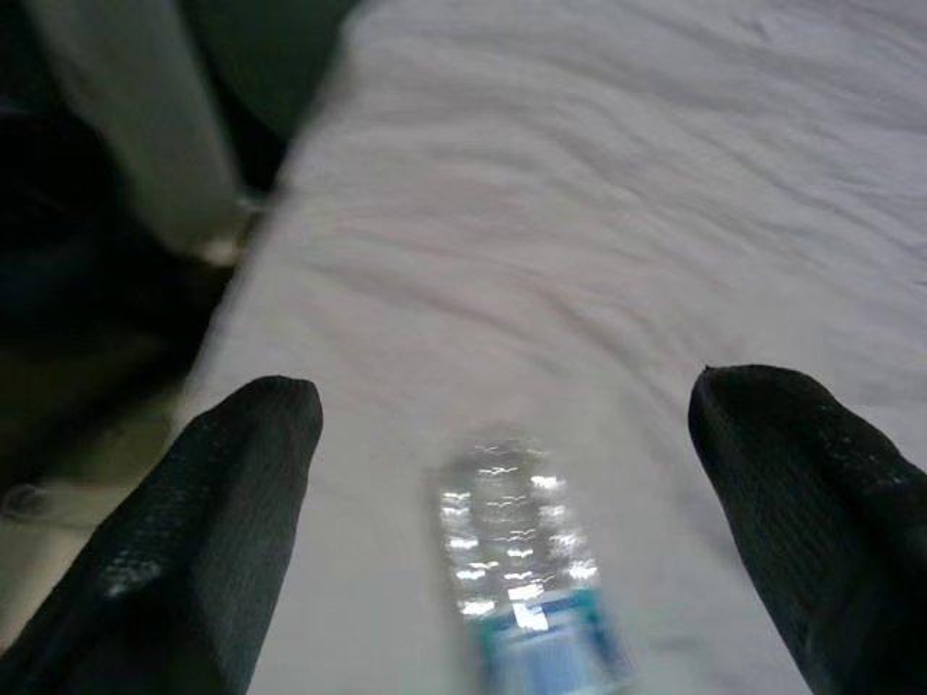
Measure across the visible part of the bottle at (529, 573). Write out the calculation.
Real span ~ 6.2 cm
Edges: (452, 596), (590, 557)
Span in pixels = sqrt((590 - 452)**2 + (596 - 557)**2) = 143 px
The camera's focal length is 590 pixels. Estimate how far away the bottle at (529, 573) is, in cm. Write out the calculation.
Depth = focal length * real span / span in pixels = 590 * 6.2 / 143 = 25.6 cm
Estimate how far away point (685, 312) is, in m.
0.343
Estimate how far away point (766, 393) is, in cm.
8.2
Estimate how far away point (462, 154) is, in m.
0.444
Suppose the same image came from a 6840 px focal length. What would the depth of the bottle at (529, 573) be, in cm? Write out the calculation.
Depth = focal length * real span / span in pixels = 6840 * 6.2 / 143 = 296.6 cm
